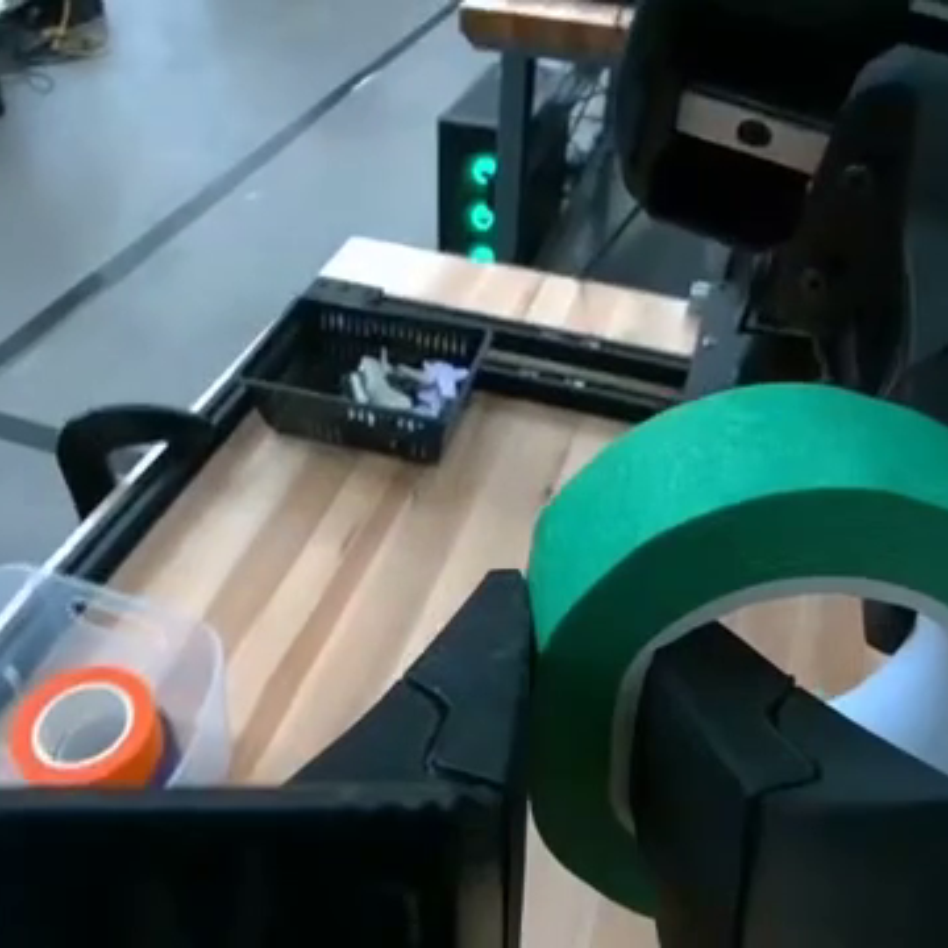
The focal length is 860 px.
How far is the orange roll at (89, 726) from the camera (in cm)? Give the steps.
True size ≈ 6.7 cm
Edge pixels: (11, 726), (164, 726)
Size in pixels = 164 - 11 = 153 px
Distance = focal length * true size / size in pixels = 860 * 6.7 / 153 = 37.7 cm
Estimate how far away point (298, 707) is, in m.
0.455
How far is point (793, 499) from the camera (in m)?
0.072
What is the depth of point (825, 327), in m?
0.159
